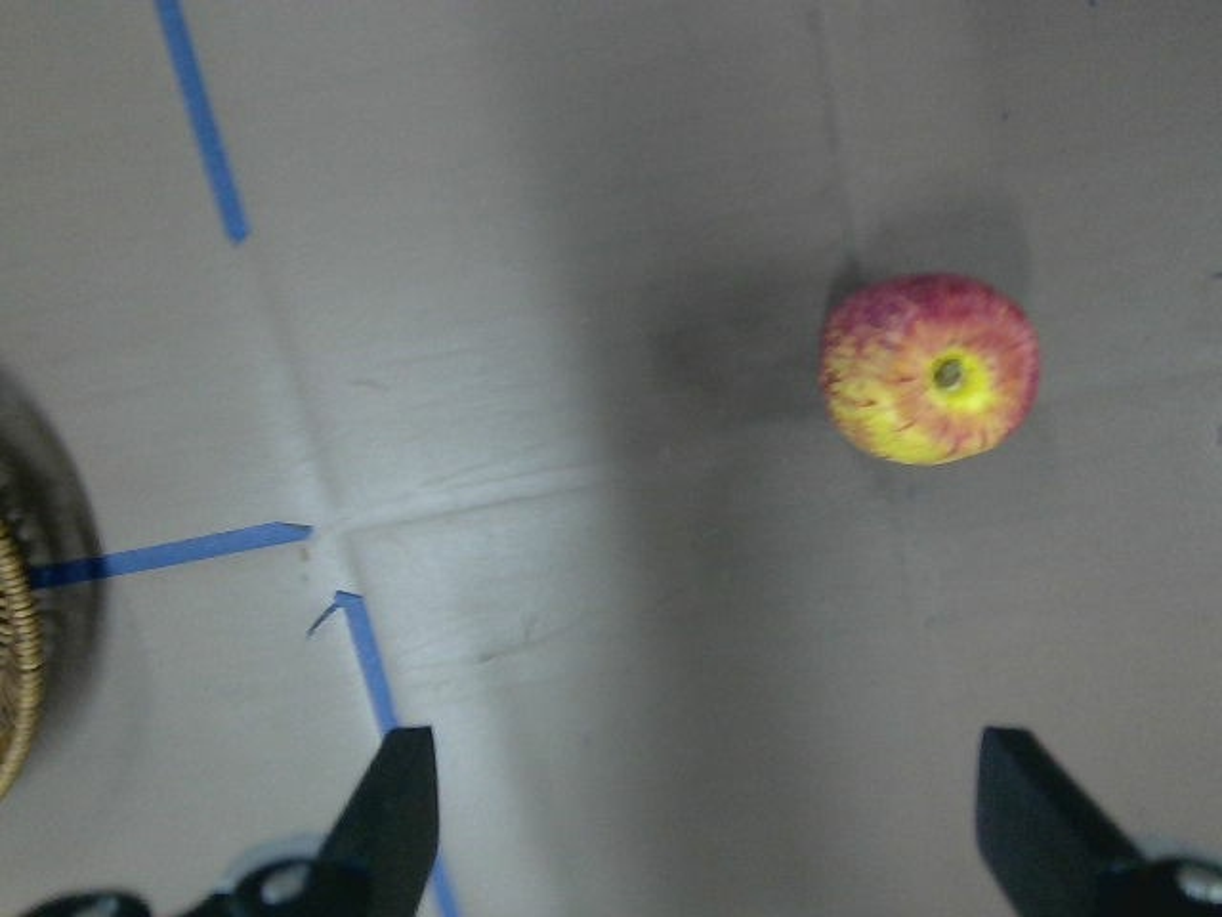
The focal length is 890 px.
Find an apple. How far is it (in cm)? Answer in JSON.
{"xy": [930, 358], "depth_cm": 28.3}
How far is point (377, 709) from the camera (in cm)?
39.1
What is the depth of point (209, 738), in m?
0.40
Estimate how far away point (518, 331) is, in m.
0.34
